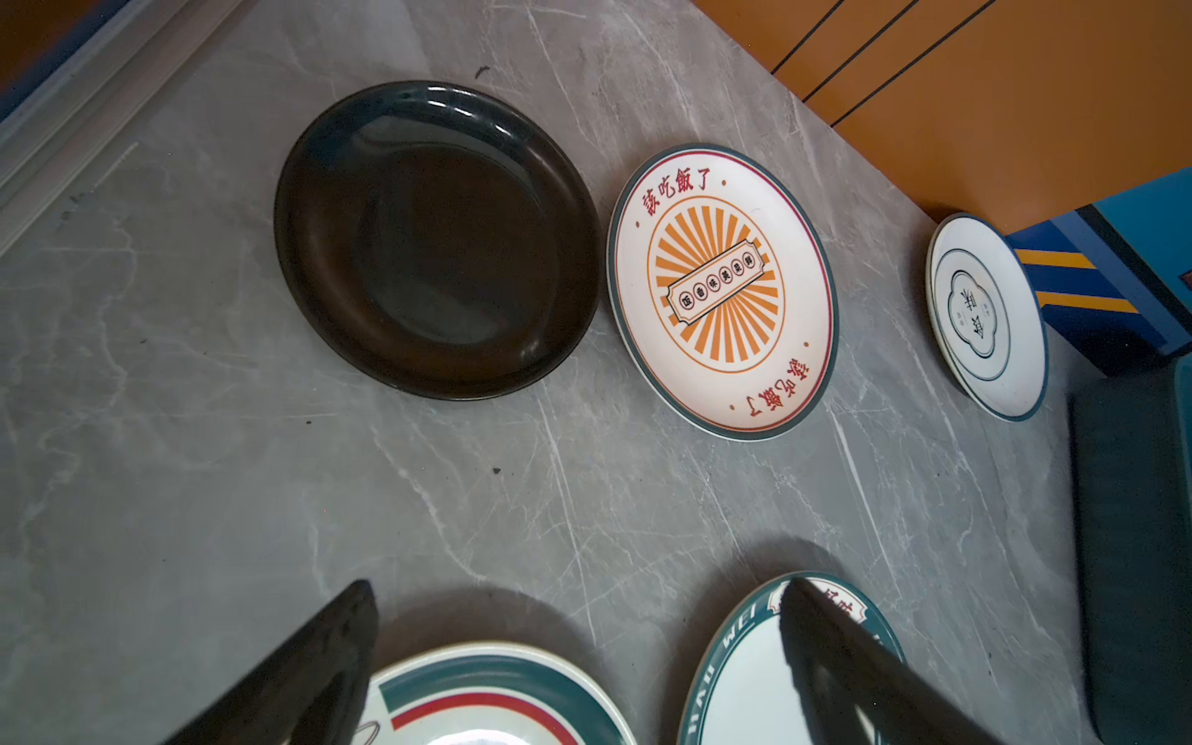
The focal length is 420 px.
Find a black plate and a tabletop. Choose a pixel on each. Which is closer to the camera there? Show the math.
Black plate: pixel (438, 238), depth ≈ 20.5 cm
Tabletop: pixel (193, 452), depth ≈ 16.4 cm
Comparison: 16.4 < 20.5
Closer to the camera: tabletop
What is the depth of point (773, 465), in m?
0.27
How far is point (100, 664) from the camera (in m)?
0.14
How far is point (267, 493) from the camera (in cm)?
17.0
